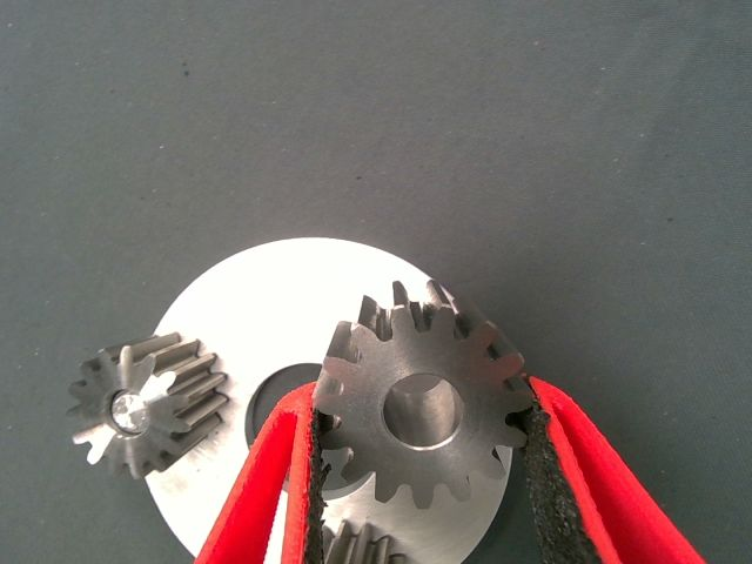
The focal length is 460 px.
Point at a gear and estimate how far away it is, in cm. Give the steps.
Pixel: (147, 394)
Edge pixels: (133, 342), (164, 469)
Span in pixels = √((164 - 133)² + (469 - 342)²) = 131 px
Physical span ≈ 4.0 cm
Depth = focal length × physical span / span in pixels = 460 × 4.0 / 131 = 14.0 cm
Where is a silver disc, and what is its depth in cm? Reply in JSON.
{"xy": [264, 308], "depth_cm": 16.0}
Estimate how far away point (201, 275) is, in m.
0.169
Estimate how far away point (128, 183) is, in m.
0.170
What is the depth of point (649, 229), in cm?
15.2
